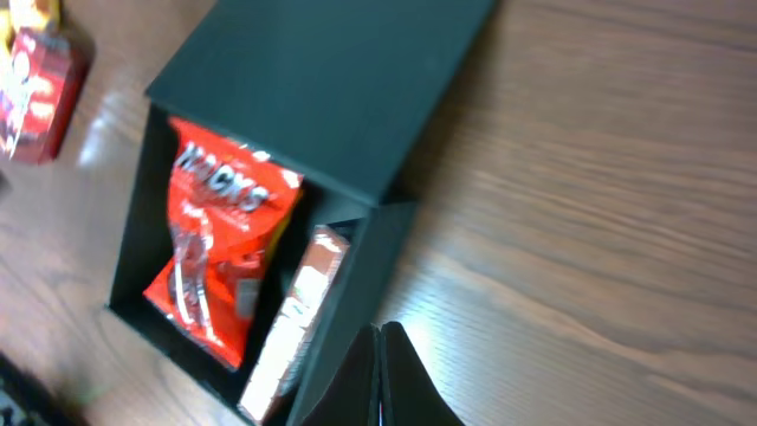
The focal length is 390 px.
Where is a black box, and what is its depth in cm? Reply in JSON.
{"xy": [314, 78], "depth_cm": 24.6}
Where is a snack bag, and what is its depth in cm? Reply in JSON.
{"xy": [232, 191], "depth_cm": 26.5}
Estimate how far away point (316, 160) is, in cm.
22.5
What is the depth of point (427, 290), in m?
0.286
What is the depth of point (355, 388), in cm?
6.2
